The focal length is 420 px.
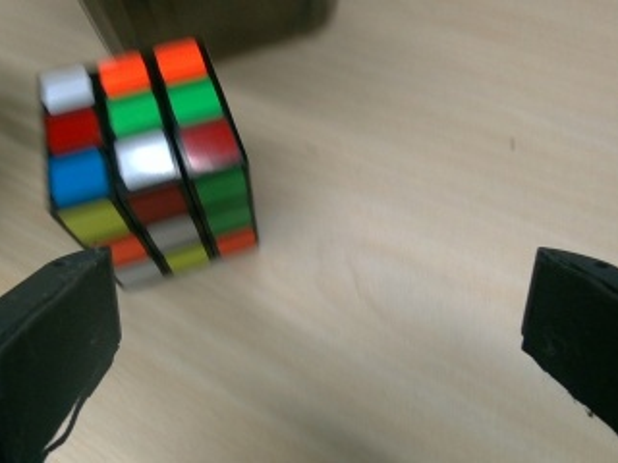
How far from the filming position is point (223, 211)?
135 mm

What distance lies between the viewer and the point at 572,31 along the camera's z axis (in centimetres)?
24.0

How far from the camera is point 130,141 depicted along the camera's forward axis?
0.387ft

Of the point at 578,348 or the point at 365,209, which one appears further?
the point at 365,209

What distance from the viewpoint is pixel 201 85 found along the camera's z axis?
0.425ft

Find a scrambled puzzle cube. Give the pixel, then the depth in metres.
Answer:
(143,161), 0.115 metres

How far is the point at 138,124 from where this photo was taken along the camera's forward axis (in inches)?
4.76

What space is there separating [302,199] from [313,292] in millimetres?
42

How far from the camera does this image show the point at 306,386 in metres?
0.145

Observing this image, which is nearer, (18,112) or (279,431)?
(279,431)

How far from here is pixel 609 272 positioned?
7.3 cm

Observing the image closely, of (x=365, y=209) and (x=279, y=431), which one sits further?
(x=365, y=209)

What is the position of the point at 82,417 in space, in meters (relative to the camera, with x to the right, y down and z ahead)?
(-0.077, 0.063, 0.137)

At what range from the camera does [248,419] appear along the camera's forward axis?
14.0 centimetres

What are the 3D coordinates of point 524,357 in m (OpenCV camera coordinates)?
(0.076, 0.045, 0.154)

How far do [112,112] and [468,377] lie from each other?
14.6 cm

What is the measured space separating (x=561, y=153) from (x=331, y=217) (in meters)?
0.112
